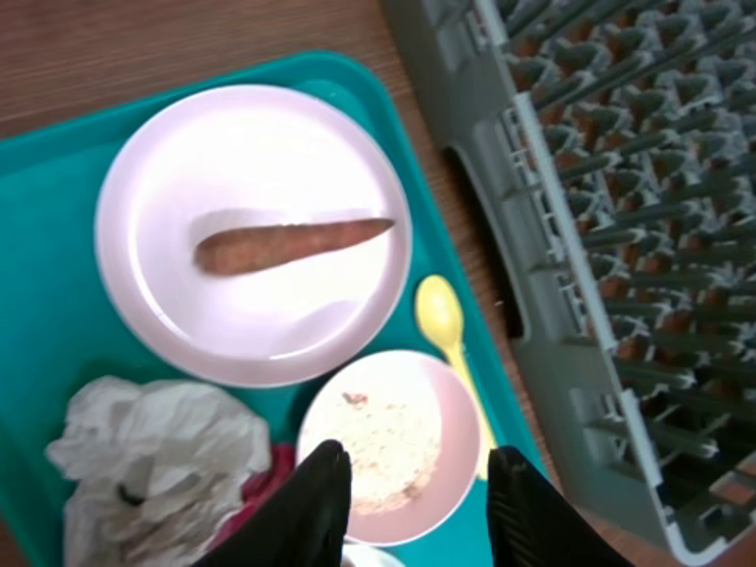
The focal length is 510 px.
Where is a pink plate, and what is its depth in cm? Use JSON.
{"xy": [249, 156], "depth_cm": 32.7}
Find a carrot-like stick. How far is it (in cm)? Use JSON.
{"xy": [241, 251], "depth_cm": 29.9}
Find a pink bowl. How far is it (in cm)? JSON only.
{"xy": [416, 370], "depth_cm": 34.3}
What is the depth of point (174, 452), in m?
0.292
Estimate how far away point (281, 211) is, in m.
0.334
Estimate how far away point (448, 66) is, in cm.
32.8
